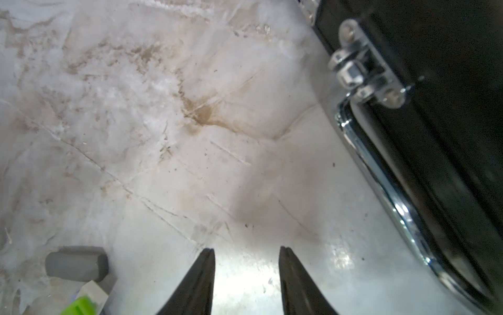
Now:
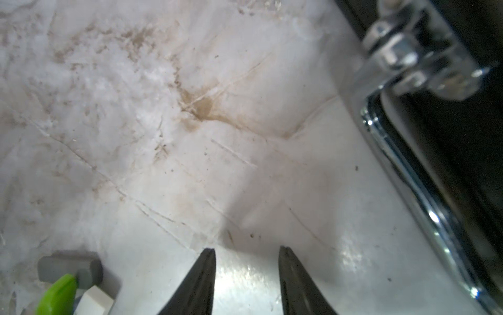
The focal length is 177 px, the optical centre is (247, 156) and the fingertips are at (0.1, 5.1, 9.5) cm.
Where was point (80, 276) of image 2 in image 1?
[88, 270]
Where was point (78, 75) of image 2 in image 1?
[90, 85]
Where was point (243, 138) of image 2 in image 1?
[238, 140]
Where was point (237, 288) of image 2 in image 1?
[233, 272]
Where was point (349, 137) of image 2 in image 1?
[327, 139]
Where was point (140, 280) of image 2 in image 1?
[144, 271]
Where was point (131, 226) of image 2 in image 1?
[137, 221]
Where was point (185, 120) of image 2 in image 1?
[187, 124]
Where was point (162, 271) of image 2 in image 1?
[165, 262]
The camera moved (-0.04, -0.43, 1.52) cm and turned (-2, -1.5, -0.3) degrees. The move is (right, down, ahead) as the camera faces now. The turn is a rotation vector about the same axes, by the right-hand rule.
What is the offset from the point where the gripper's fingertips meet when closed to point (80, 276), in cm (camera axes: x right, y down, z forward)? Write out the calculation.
In image 1: (88, 270)
Lens distortion: small
Without the rotation = (88, 270) rotated by (2, 1.5, 0.3) degrees = (99, 258)
Disparity in x = 99 − 80 = 19 px
Pixels from centre = 99 − 247 = -148 px
Depth = (focal length × move right − pixels from centre × move ahead) ÷ disparity = (177 × (-0.04) − (-148) × 1.52) ÷ 19 = (-7.08 − (-224.96)) ÷ 19 = 217.88 ÷ 19 = 11.5 cm
Right of the camera ≈ -11.0 cm
Down from the camera ≈ 7.3 cm
From the fingertips = (right, down, depth) − fingertips = (-11.0, 7.3, 11.5) − (0.1, 5.1, 9.5) = (-11.1, 2.2, 2.0) cm
Between the fingers? no
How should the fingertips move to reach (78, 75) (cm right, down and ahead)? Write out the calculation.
In image 1: (90, 85)
Lens distortion: small
Without the rotation = (90, 85) rotated by (2, 1.5, 0.3) degrees = (96, 79)
Disparity in x = 96 − 78 = 18 px
Pixels from centre = 96 − 247 = -151 px
Depth = (focal length × move right − pixels from centre × move ahead) ÷ disparity = (177 × (-0.04) − (-151) × 1.52) ÷ 18 = (-7.08 − (-229.52)) ÷ 18 = 222.44 ÷ 18 = 12.4 cm
Right of the camera ≈ -11.9 cm
Down from the camera ≈ -5.3 cm
From the fingertips = (right, down, depth) − fingertips = (-11.9, -5.3, 12.4) − (0.1, 5.1, 9.5) = (-12.0, -10.4, 2.9) cm
Between the fingers? no
